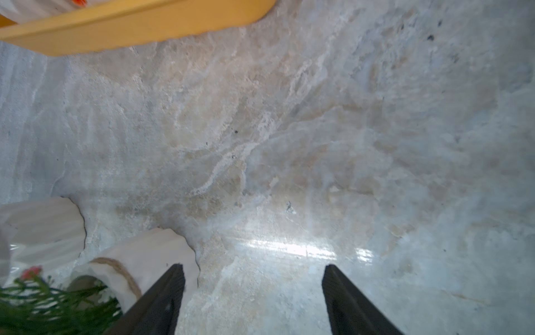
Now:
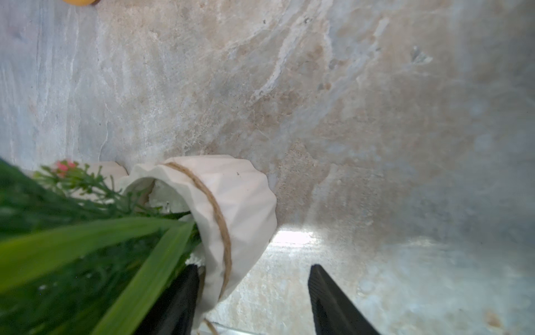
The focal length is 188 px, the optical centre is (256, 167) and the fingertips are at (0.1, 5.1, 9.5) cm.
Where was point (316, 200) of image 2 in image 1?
[224, 276]
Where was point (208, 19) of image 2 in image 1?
[167, 120]
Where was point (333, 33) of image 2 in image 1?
[247, 172]
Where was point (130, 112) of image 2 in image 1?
[89, 161]
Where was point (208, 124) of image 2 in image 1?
[156, 198]
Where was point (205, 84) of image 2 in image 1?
[158, 167]
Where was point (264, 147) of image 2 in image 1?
[195, 230]
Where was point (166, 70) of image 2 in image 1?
[127, 142]
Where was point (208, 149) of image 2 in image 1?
[153, 216]
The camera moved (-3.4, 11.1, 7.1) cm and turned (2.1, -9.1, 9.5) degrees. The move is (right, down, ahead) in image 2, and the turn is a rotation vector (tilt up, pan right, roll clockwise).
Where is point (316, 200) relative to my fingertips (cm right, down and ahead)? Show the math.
Same point in image 1: (224, 276)
Lens distortion: small, but non-square pixels can throw off triangulation
Estimated depth ≈ 15.9 cm
Right of the camera ≈ 5.2 cm
Down from the camera ≈ 2.6 cm
From the fingertips = (right, down, depth) - fingertips = (5.2, 2.6, 15.9) - (0.1, 5.1, 9.5) = (5.1, -2.5, 6.4) cm
Between the fingers? no
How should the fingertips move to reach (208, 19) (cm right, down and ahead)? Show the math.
Same point in image 1: (167, 120)
Lens distortion: small
Without the rotation = (167, 120) rotated by (-2.1, 9.1, -9.5) degrees = (196, 142)
Shift in y = 142 - 19 = 123 px
Pixels from centre = 142 - 167 = -25 px
Depth = (focal length * move down - pixels from centre * move ahead) / shift = (188 * 11.1 - (-25) * 7.1) / 123 = (2086.8 - (-177.5)) / 123 = 2264.3 / 123 = 18.4 cm
Right of the camera ≈ -4.6 cm
Down from the camera ≈ -13.5 cm
From the fingertips = (right, down, depth) - fingertips = (-4.6, -13.5, 18.4) - (0.1, 5.1, 9.5) = (-4.7, -18.6, 8.9) cm
Between the fingers? no
